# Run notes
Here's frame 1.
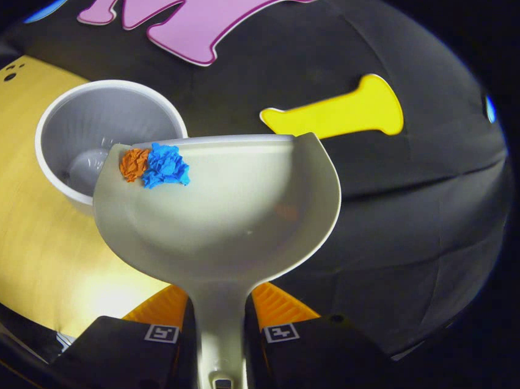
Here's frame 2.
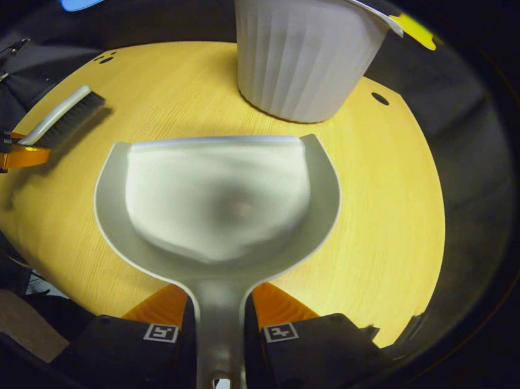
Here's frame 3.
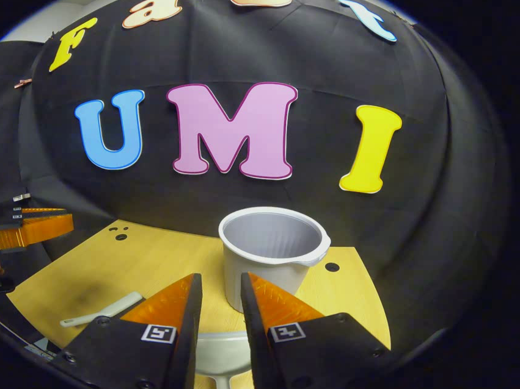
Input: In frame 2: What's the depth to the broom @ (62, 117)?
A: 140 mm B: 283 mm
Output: A: 140 mm
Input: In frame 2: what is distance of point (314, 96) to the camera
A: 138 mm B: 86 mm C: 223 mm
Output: C: 223 mm
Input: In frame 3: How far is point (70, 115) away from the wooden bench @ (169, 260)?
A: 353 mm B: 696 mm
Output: B: 696 mm
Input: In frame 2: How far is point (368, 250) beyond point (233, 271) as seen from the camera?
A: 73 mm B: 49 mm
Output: A: 73 mm
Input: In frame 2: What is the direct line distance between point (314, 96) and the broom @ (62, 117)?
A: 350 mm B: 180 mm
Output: A: 350 mm
